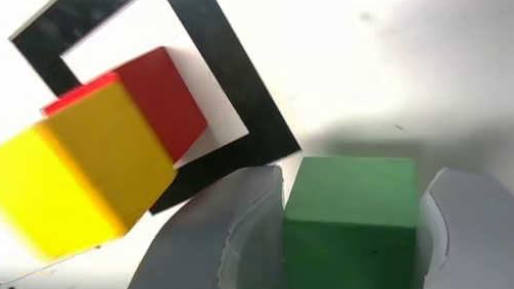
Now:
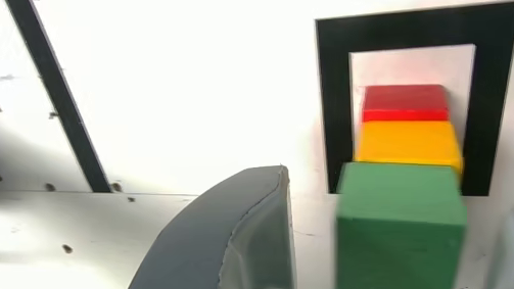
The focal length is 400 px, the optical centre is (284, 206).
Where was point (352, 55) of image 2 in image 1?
[64, 58]
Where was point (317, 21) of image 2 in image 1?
[13, 41]
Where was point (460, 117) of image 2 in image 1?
[205, 72]
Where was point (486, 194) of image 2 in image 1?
[299, 147]
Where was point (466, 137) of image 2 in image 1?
[224, 89]
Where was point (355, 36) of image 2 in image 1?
[50, 36]
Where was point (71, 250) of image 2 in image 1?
out of view
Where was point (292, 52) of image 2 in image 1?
[17, 82]
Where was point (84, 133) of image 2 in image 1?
out of view
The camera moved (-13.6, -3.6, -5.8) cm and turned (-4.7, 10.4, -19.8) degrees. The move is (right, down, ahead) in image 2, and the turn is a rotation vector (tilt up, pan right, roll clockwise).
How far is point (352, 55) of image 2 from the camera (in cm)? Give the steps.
Same point in image 1: (64, 58)
Lens distortion: small
Without the rotation = (64, 58) rotated by (4.7, -10.4, 19.8) degrees = (30, -92)
Disparity in x = 30 - 352 = -322 px
Pixels from centre = 30 - 284 = -254 px
Depth = (focal length × move right - pixels from centre × move ahead) / disparity = (400 × (-13.6) - (-254) × (-5.8)) / (-322) = (-5440 - 1473.2) / (-322) = -6913.2 / (-322) = 21.5 cm
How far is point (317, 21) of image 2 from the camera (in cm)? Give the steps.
Same point in image 1: (13, 41)
Lens distortion: small
Without the rotation = (13, 41) rotated by (4.7, -10.4, 19.8) degrees = (-28, -141)
Disparity in x = -28 - 317 = -345 px
Pixels from centre = -28 - 284 = -312 px
Depth = (focal length × move right - pixels from centre × move ahead) / disparity = (400 × (-13.6) - (-312) × (-5.8)) / (-345) = (-5440 - 1809.6) / (-345) = -7249.6 / (-345) = 21.0 cm
